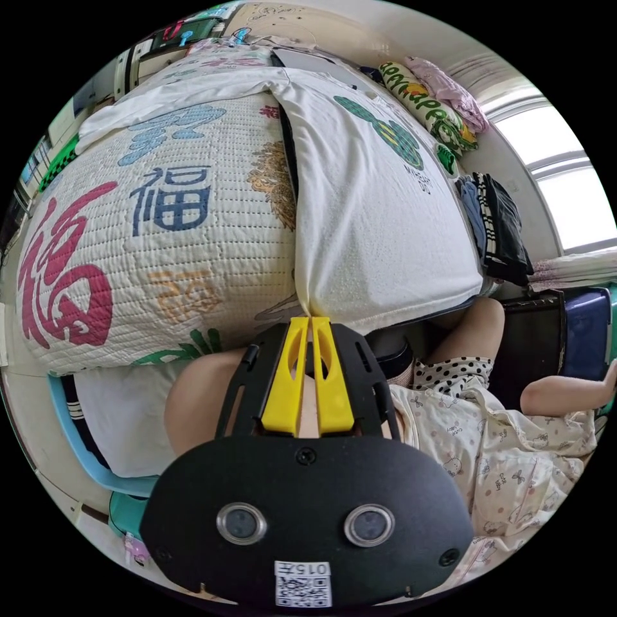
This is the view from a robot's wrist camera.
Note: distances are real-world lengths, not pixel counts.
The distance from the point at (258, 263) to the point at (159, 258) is 0.128 m.
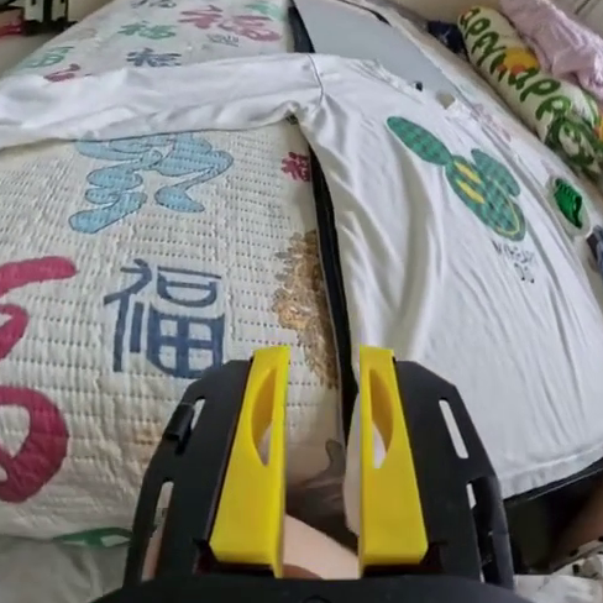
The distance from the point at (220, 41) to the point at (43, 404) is 0.918 m.
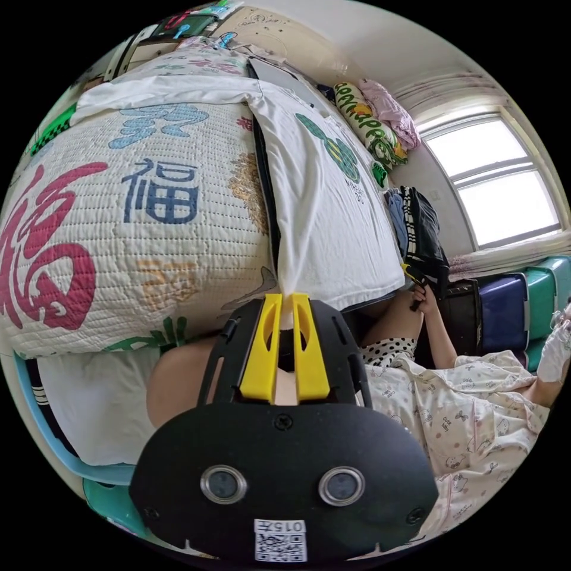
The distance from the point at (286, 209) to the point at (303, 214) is 0.048 m.
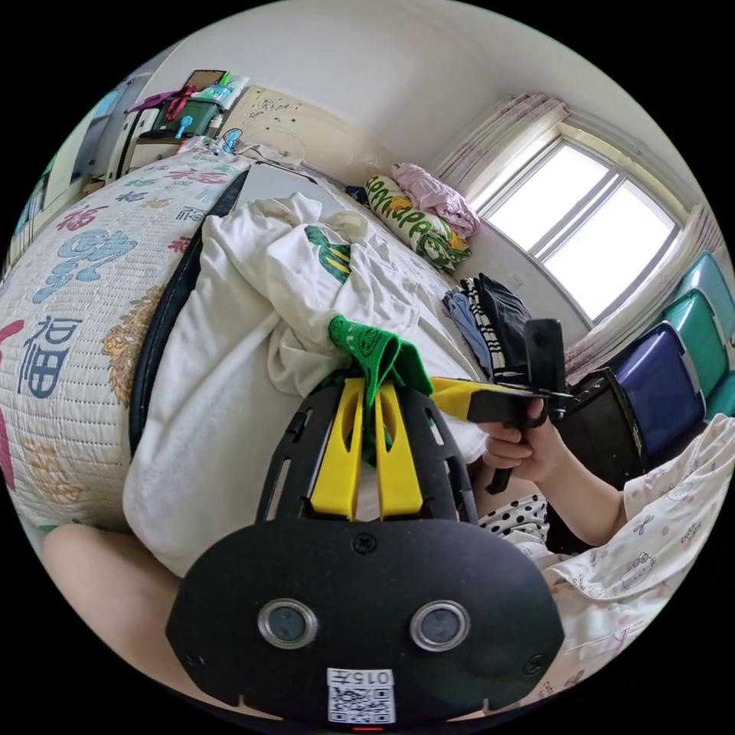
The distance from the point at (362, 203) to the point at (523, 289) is 2.087 m.
